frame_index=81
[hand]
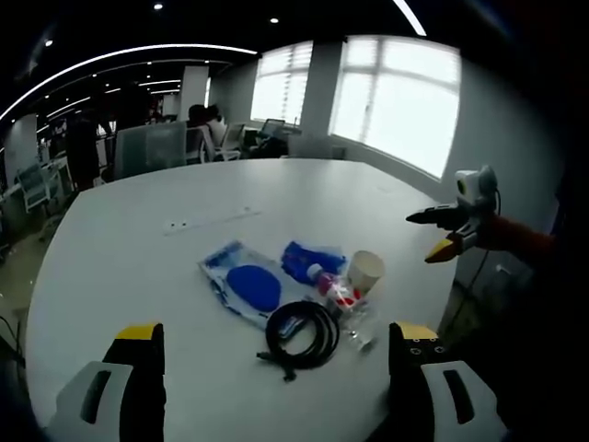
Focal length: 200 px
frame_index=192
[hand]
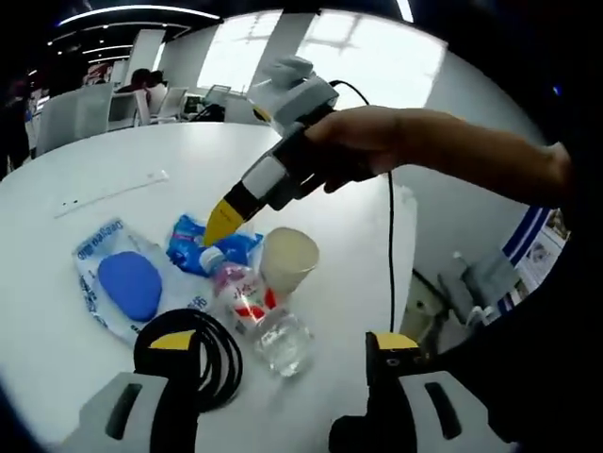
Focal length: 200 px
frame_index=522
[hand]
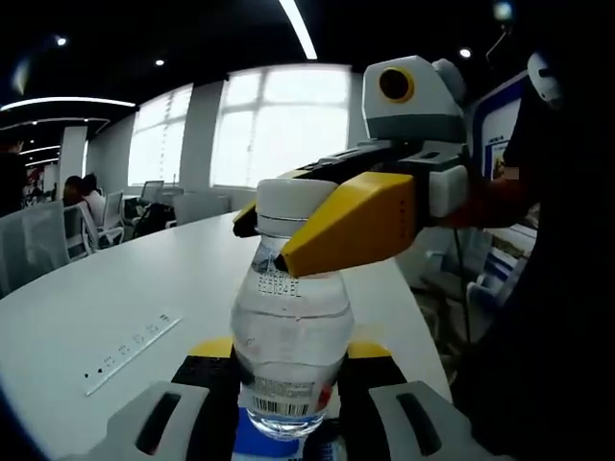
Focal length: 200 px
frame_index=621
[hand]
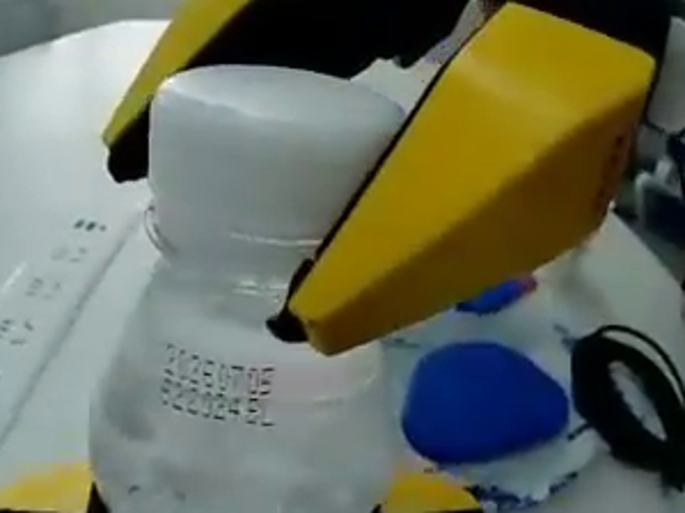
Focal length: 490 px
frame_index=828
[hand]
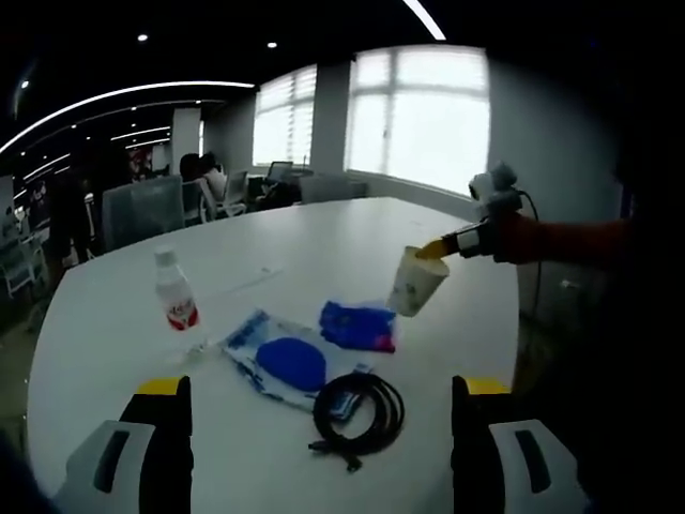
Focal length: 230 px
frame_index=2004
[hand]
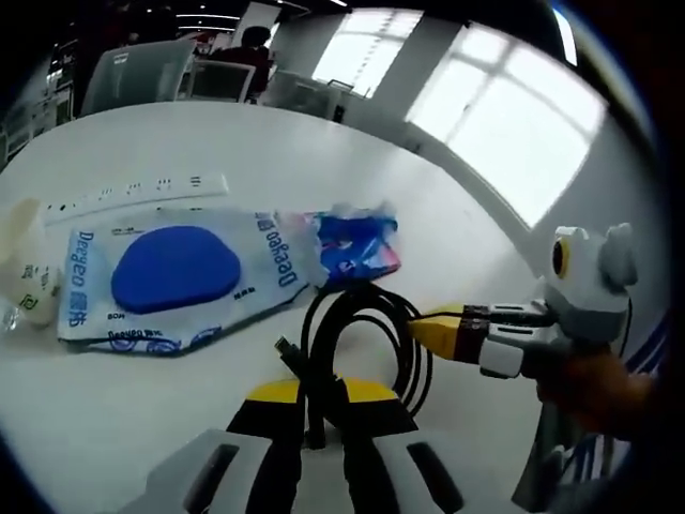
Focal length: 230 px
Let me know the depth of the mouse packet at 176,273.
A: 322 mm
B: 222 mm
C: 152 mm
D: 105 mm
C
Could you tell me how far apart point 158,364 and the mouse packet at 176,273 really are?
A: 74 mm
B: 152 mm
A
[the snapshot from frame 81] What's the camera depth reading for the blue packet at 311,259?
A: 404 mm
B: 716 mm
A
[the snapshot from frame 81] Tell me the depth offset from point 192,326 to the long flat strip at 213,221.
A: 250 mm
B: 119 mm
A
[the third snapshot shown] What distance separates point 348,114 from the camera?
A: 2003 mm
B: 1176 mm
A
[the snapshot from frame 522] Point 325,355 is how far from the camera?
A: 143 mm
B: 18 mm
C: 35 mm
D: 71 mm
D
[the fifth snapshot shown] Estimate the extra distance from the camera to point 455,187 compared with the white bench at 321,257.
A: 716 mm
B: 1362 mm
B
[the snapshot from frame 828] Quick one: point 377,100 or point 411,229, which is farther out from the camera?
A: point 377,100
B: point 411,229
A
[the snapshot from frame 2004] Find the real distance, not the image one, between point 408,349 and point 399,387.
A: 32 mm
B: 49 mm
A
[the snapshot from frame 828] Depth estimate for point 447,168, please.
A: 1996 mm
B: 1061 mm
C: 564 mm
A
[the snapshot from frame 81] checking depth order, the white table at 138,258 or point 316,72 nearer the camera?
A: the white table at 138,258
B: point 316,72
A
